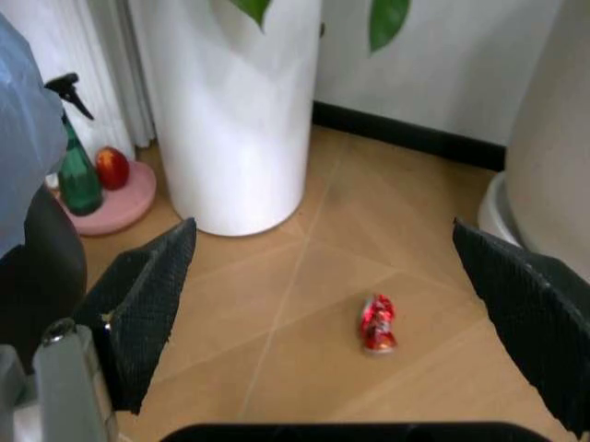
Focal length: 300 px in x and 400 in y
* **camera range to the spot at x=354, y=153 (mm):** 928
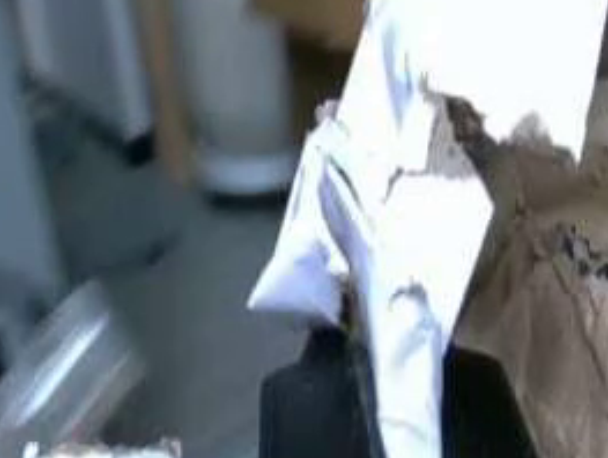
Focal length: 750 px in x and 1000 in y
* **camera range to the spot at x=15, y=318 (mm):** 696
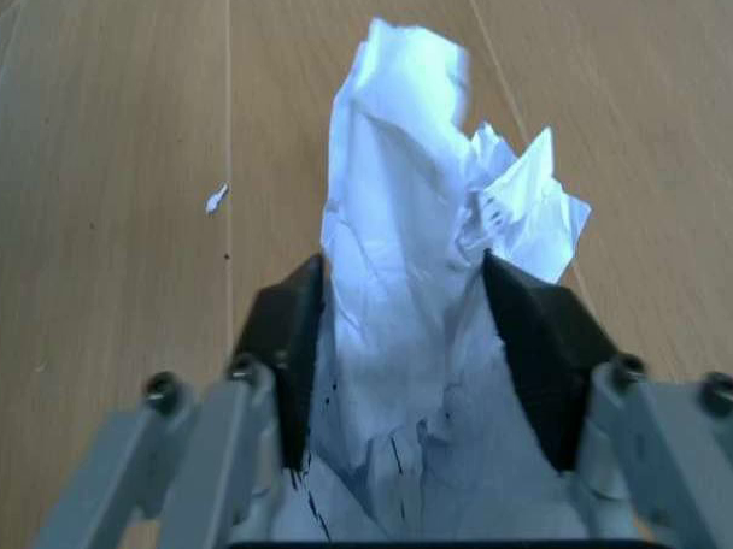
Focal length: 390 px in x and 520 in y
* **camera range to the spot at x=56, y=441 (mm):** 173
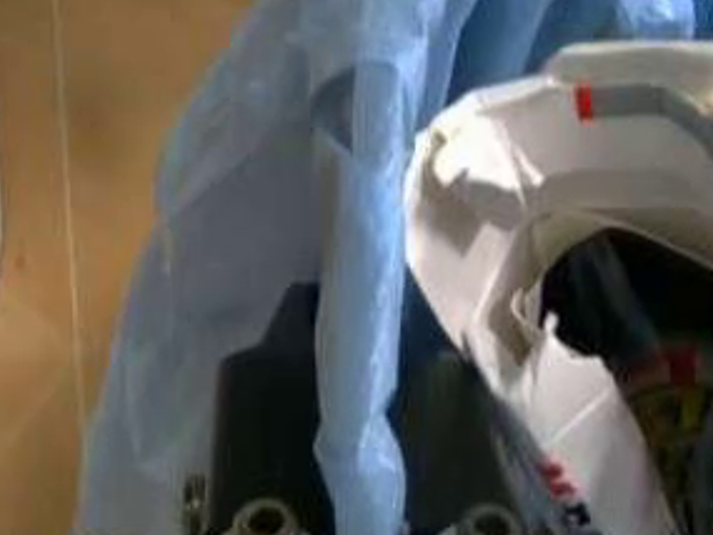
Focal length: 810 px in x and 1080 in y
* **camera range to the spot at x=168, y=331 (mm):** 139
